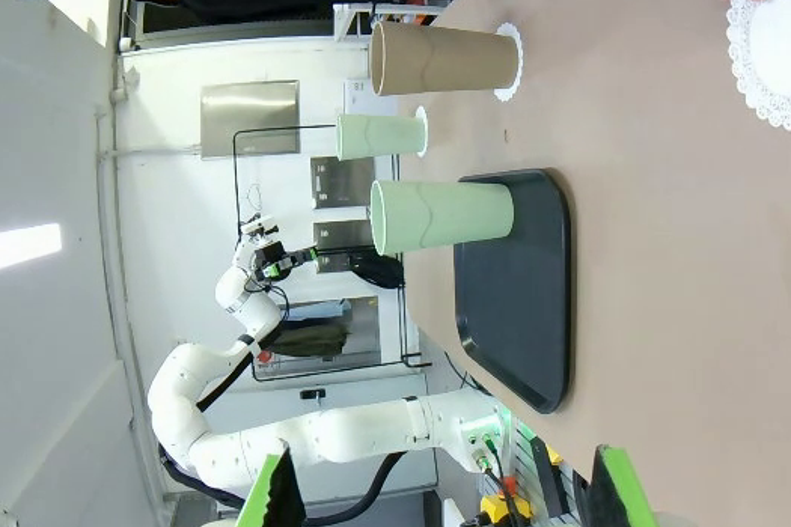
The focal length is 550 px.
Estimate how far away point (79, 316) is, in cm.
307.1
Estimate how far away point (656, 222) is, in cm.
39.0
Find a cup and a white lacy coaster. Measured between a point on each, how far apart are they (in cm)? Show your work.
Cup: pixel (416, 214), depth: about 58.8 cm
White lacy coaster: pixel (790, 41), depth: about 23.6 cm
Gap across the image: about 22.7 cm
Depth gap = 58.8 - 23.6 = 35.2 cm
Total distance = sqrt(gap across the image^2 + depth gap^2) = sqrt(22.7^2 + 35.2^2) = 41.9 cm
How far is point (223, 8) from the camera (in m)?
2.01
